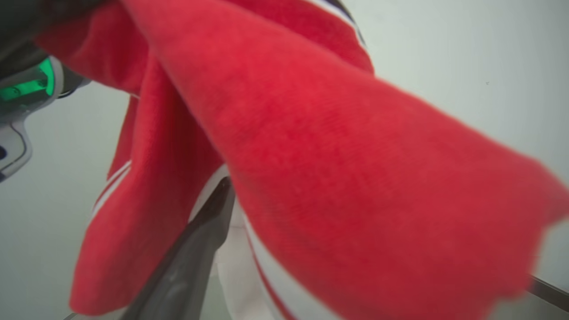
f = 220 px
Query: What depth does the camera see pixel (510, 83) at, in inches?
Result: Pixel (510, 83) appears at a camera distance of 13 in.
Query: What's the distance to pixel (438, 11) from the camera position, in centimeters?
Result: The distance between the lens and pixel (438, 11) is 35 cm.
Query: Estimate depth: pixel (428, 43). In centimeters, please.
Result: Pixel (428, 43) is at a depth of 38 cm.
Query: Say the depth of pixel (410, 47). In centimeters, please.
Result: The range from the camera to pixel (410, 47) is 41 cm.
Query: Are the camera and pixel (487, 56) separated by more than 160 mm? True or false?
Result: true
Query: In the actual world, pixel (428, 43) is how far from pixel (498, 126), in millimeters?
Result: The direct distance between pixel (428, 43) and pixel (498, 126) works out to 196 mm.
